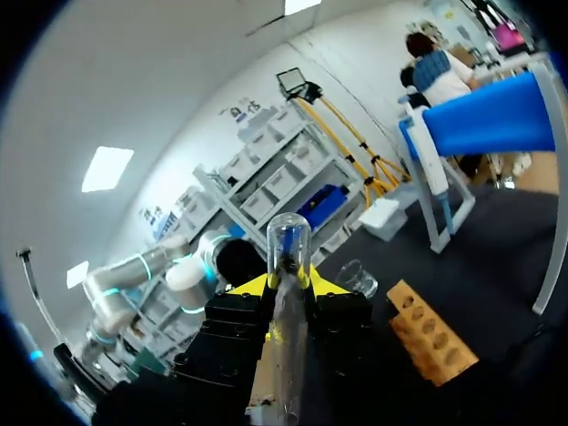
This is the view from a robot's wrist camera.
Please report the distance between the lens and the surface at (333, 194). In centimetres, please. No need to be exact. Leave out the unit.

176

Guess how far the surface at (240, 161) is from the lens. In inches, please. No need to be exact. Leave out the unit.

74

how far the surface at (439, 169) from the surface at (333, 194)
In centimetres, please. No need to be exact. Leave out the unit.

159

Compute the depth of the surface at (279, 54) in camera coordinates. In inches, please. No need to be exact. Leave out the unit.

80

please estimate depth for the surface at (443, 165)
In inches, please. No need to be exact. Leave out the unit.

10

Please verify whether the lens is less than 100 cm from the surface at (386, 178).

no

